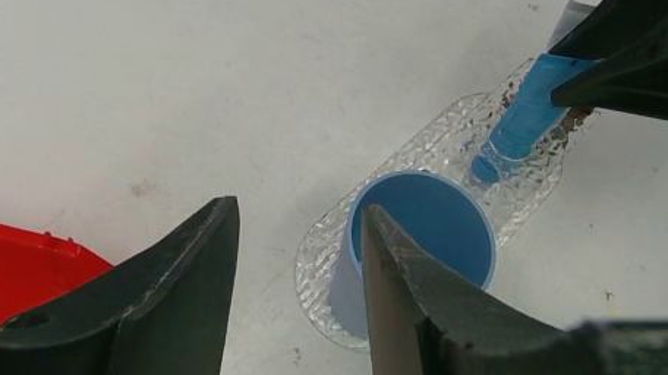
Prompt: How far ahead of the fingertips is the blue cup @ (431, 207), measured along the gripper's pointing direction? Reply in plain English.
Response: Approximately 121 mm.

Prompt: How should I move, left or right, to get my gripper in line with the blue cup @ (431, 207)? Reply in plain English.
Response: From what I can see, right.

